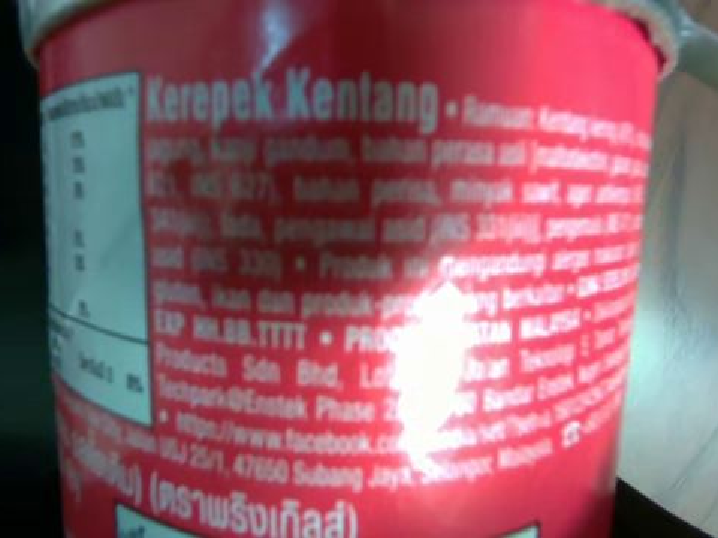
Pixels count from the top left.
* **more distant of pixel (21, 102) / pixel (712, 160):** pixel (712, 160)
* **more distant of pixel (693, 183) / pixel (579, 459):** pixel (693, 183)
* **distance between pixel (712, 160) and pixel (649, 347) (inches):** 3.2
* **depth at pixel (649, 347) (inches):** 8.5
* **pixel (691, 513) camera depth (inches):** 9.2
